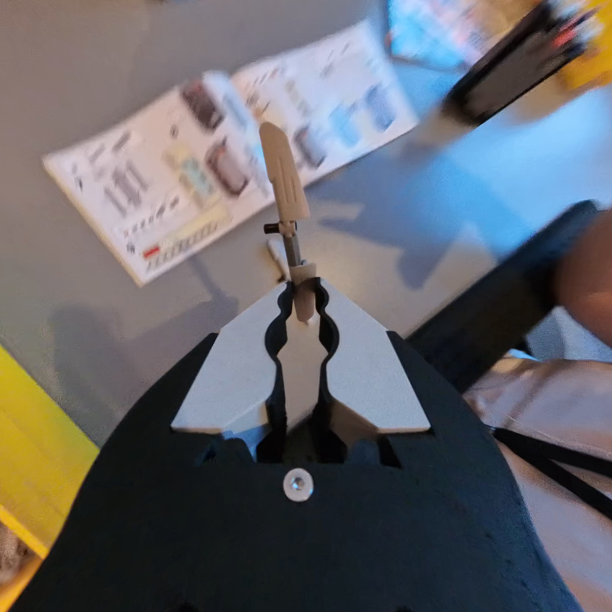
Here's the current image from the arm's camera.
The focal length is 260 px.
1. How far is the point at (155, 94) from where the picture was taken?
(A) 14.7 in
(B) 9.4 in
(B)
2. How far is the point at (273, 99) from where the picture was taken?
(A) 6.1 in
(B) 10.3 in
(B)
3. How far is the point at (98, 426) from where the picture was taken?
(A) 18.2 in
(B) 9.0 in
(B)
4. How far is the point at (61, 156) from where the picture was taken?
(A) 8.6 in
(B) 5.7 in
(A)
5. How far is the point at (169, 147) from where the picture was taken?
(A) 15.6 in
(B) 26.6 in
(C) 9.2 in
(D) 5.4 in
(C)
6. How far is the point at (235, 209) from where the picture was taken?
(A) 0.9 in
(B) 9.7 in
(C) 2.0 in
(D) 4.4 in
(B)
